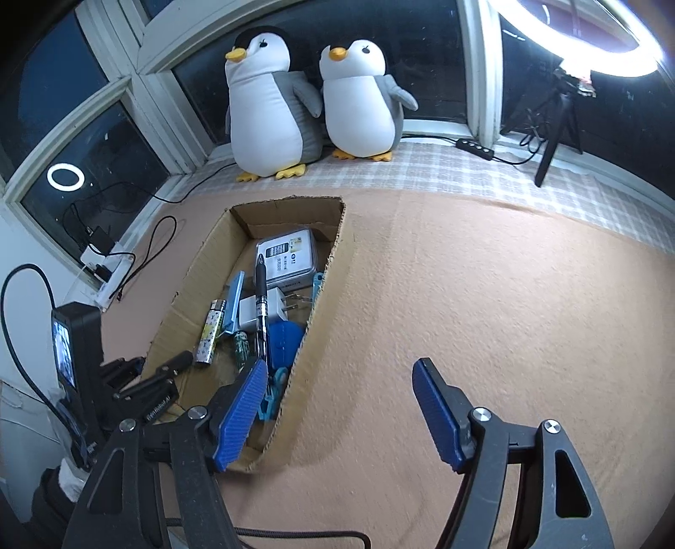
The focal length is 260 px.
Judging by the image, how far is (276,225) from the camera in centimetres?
31.5

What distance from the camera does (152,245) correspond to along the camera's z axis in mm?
452

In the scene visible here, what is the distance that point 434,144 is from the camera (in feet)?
1.271

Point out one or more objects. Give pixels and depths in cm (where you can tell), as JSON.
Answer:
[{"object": "tripod", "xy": [561, 110]}, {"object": "open cardboard box", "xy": [333, 270], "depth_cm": 22.7}]

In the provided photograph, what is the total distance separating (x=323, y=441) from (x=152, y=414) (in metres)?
0.147

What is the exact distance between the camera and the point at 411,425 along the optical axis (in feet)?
0.627

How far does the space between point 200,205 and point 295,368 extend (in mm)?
456

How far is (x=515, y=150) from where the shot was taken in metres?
0.332

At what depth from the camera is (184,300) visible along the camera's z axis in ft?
0.857

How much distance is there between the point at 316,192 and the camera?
376 millimetres

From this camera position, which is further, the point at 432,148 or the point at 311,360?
the point at 432,148

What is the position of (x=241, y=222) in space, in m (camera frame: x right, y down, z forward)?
(-0.132, -0.095, 0.325)

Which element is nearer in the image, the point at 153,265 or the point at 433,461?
the point at 433,461

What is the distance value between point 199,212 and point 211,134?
0.310 metres

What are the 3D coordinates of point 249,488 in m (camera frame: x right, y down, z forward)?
(-0.086, 0.187, 0.187)

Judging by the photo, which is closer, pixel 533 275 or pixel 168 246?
pixel 533 275

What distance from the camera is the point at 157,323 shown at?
32.7cm

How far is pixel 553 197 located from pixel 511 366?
0.907 ft
